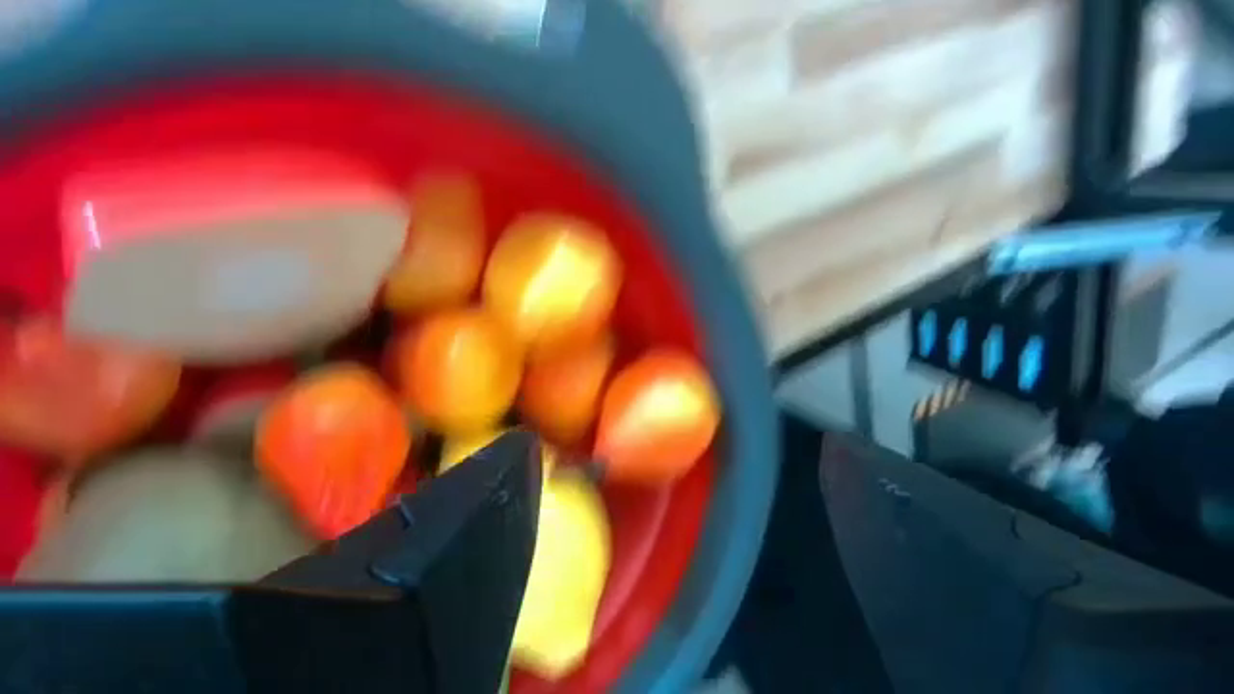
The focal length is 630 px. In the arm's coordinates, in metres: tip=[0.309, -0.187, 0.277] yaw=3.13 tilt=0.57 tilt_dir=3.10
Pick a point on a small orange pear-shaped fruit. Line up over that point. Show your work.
Small orange pear-shaped fruit: at (554, 263)
Going straight down, the gripper lands at: (537, 360)
Gap right in the image ~ 0.003 m
Gap up in the image ~ 0.025 m
Image right, in the arm's axes = (cos(yaw), sin(yaw)) = (cos(3.13), sin(3.13)) = (-1.000, 0.012)
Image up, in the arm's axes = (-sin(yaw), cos(yaw)) = (-0.012, -1.000)
Move = gap right * image right + gap up * image up = 0.003 * (-1.000, 0.012) + 0.025 * (-0.012, -1.000) = (-0.003, -0.025) m
Target = tip + move = (0.309, -0.187) + (-0.003, -0.025) = (0.306, -0.212) m
Distance to move = sqrt((-0.003)**2 + (-0.025)**2) = 0.025 m
Lined up before the move (within 0.02 m)? 0.025 >= 0.02, so no
